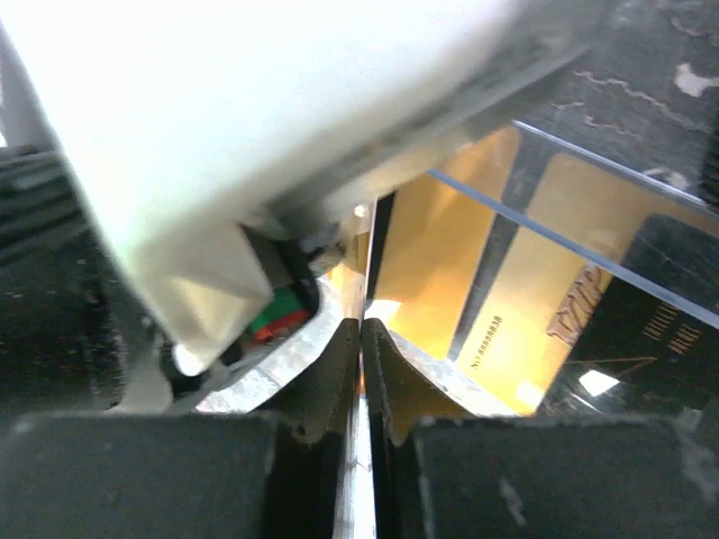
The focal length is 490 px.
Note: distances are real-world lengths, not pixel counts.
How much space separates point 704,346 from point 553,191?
0.190 feet

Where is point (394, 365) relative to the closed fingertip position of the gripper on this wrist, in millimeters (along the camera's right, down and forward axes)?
(7, 3, -47)

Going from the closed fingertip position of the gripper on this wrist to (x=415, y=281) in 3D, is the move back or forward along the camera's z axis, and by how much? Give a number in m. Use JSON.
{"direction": "forward", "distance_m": 0.034}

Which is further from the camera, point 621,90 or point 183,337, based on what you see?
point 621,90

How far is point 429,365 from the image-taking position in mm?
193

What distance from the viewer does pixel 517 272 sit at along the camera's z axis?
0.157 metres

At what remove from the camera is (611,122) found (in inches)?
5.01

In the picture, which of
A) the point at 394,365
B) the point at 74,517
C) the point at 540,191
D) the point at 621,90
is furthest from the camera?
the point at 540,191

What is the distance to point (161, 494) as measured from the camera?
0.031 meters

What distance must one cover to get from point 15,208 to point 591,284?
0.460 feet

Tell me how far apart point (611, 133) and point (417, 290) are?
0.279ft

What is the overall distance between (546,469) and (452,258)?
0.465ft

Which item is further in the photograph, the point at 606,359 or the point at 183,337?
the point at 606,359

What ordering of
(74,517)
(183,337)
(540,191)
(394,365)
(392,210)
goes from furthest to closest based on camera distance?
(392,210) → (540,191) → (394,365) → (183,337) → (74,517)

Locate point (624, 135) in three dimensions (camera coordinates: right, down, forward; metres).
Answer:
(0.070, -0.035, 0.126)

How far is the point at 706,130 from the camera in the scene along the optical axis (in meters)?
0.114

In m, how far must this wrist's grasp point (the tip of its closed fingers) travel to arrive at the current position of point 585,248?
0.070

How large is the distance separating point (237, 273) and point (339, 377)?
36mm

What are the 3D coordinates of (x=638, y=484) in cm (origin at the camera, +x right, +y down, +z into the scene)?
(1.8, 1.4, 3.1)

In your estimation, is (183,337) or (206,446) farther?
(183,337)

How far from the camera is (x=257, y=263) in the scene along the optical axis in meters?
0.071

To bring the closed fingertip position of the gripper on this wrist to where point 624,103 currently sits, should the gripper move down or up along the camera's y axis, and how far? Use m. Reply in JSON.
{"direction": "up", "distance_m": 0.061}

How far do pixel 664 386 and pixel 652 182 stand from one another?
5.8 cm

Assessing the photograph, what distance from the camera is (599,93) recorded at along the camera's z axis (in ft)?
0.416

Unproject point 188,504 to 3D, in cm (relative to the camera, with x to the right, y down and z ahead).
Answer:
(-1.1, 1.5, 3.0)

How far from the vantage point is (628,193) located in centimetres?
12.9

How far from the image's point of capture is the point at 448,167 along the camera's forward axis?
0.527 ft
